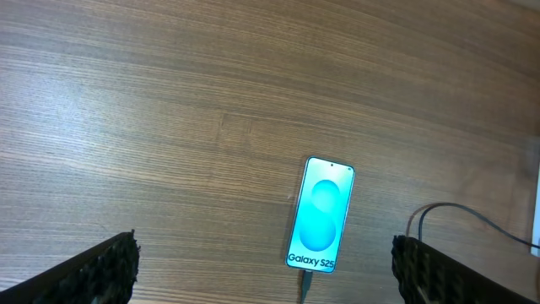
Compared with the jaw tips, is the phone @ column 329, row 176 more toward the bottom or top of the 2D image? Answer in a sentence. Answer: The phone @ column 329, row 176 is nearer the top of the 2D image than the jaw tips.
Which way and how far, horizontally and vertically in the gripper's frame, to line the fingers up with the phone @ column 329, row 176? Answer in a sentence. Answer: The gripper should go 7.9 cm right and 11.8 cm down.
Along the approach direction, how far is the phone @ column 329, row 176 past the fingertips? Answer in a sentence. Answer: That'd be 24.7 cm.
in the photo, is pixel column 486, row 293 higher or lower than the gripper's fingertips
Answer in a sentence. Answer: Pixel column 486, row 293 is lower in the photo.
